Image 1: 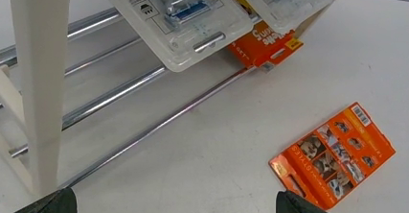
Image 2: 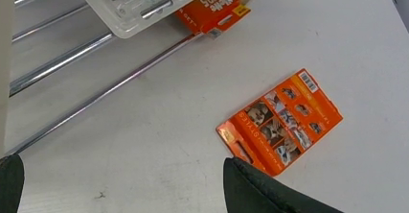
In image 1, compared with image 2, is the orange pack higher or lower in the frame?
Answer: lower
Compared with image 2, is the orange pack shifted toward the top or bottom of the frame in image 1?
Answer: bottom
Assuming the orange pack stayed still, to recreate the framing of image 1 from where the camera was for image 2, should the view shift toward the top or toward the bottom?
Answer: toward the top
